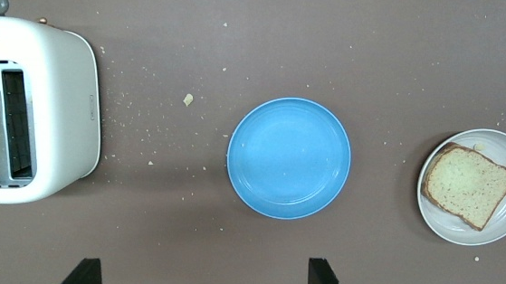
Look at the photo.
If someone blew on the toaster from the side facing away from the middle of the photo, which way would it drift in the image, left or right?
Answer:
right
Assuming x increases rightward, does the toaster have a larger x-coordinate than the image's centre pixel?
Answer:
no
